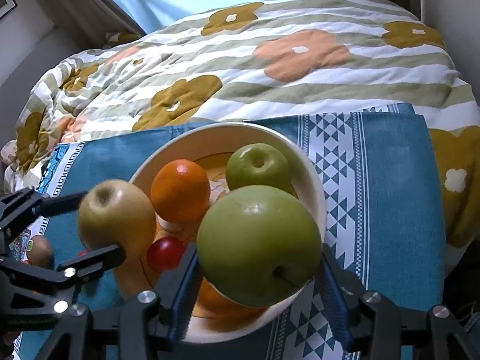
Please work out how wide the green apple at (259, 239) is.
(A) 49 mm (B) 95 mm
(A)

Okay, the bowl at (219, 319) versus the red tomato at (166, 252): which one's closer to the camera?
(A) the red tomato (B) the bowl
(B)

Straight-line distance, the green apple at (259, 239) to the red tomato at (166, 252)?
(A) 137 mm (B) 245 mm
(A)

